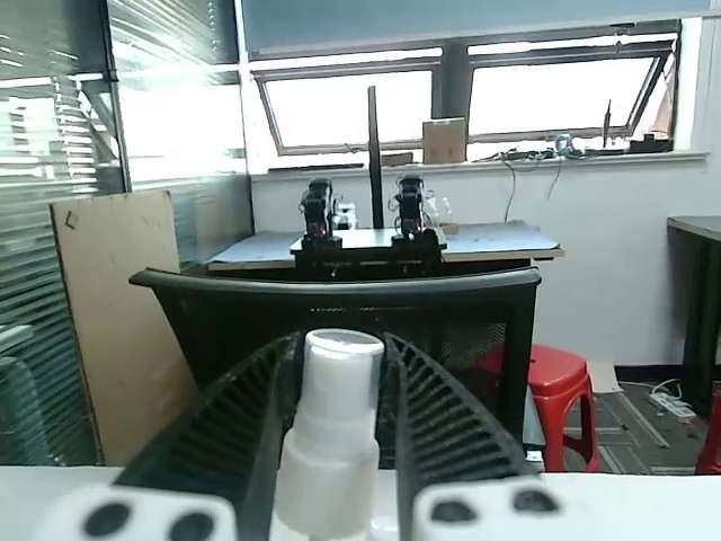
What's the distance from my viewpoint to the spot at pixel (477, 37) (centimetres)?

~210.4 cm.

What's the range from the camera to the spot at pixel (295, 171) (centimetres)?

~229.3 cm.

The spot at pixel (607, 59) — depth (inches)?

~83.7 in.

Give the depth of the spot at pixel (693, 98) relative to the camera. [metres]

~2.038 m.

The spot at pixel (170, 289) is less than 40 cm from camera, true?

No.

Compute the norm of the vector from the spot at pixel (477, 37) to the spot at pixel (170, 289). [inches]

~74.8 in.

